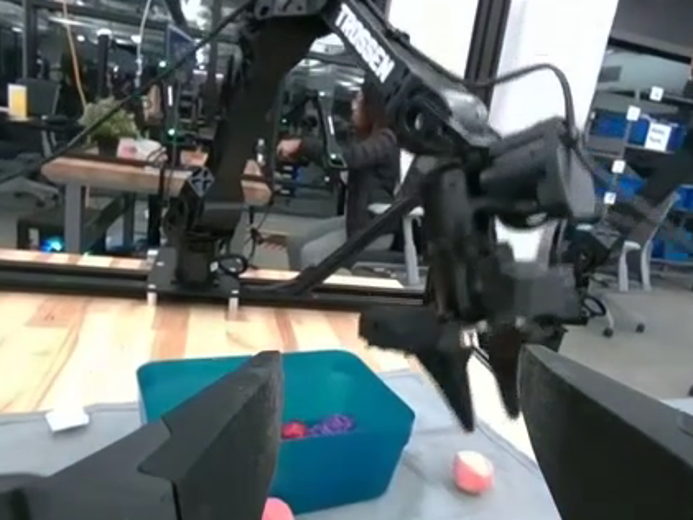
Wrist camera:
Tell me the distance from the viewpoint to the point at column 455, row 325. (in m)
0.402
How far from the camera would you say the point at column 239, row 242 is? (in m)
0.768
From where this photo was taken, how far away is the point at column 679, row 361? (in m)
3.229
